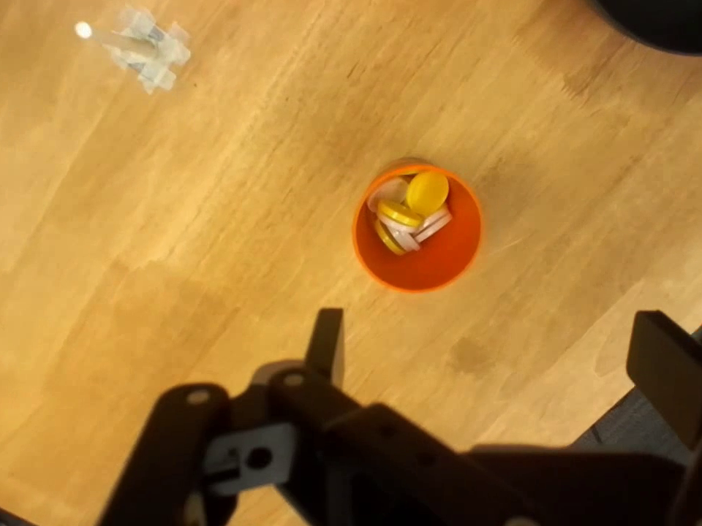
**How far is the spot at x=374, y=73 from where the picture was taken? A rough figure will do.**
Roughly 36 cm

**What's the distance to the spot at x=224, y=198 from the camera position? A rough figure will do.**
Roughly 40 cm

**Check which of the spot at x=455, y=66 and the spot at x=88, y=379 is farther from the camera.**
The spot at x=88, y=379

